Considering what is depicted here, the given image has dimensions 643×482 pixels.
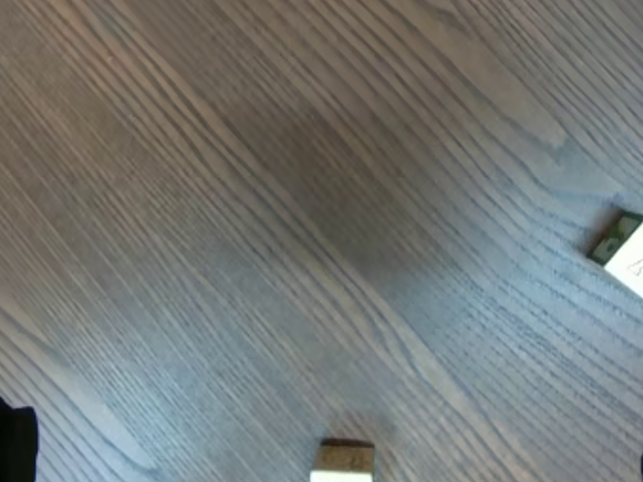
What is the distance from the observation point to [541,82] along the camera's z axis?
0.301 meters

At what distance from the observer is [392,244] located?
32.0 cm

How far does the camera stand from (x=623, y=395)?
31.3cm

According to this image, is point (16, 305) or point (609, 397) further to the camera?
point (16, 305)

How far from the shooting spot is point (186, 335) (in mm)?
342

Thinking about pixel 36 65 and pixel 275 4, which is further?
pixel 36 65

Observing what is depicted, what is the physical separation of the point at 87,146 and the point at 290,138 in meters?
0.114

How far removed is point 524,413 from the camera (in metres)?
0.322

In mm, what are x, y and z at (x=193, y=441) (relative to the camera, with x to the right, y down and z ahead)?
(-72, 113, 349)

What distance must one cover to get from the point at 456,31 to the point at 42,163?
0.235 m

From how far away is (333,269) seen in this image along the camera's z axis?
326 mm

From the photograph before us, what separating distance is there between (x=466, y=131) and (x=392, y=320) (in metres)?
0.104

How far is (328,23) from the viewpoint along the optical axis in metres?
0.311

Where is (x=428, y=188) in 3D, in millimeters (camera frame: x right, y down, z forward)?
(54, -27, 314)

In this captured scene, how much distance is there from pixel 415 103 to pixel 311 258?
3.80 inches

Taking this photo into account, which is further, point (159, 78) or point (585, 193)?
point (159, 78)

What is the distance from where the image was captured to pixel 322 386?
335 mm

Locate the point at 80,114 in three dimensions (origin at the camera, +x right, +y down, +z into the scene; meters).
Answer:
(-0.133, -0.070, 0.335)

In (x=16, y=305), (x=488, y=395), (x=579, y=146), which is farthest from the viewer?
(x=16, y=305)

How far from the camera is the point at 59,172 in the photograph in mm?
341

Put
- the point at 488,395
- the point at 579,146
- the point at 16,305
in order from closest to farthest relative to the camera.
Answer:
the point at 579,146 → the point at 488,395 → the point at 16,305

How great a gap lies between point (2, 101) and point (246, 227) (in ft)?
0.516

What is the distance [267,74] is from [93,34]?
0.100 m
